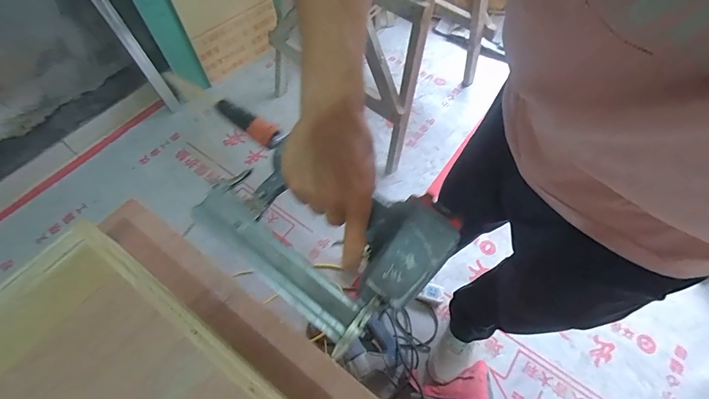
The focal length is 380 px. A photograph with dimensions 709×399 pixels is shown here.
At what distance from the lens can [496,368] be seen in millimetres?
1074

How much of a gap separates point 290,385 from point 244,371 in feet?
0.225

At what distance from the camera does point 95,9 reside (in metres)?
1.115

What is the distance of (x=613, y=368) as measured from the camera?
108.5 cm

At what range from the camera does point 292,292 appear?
36.1 cm

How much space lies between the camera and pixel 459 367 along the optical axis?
3.477 feet

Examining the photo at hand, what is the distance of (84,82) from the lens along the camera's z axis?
125.4 centimetres

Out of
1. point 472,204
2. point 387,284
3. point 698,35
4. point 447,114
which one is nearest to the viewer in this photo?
point 698,35

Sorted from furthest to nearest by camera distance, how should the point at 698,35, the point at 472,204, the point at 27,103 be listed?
the point at 27,103
the point at 472,204
the point at 698,35

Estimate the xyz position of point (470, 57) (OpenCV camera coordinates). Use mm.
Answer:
(473, -583, 1550)

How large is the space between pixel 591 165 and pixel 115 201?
1.449 metres

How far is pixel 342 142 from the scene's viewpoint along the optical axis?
0.322 meters

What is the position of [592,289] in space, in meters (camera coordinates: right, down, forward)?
(0.312, 0.117, 0.496)

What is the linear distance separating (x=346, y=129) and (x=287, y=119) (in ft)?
3.783

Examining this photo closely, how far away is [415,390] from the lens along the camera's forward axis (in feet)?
3.361

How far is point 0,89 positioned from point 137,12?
44.6cm

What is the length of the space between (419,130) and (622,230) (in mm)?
1155

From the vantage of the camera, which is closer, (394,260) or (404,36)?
(394,260)

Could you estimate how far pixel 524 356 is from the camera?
3.624 feet

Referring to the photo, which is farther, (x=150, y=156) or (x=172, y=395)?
(x=150, y=156)

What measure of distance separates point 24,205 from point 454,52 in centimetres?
183.0

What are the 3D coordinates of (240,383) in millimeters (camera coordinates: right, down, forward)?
(-95, 154, 317)

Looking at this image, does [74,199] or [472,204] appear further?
[74,199]
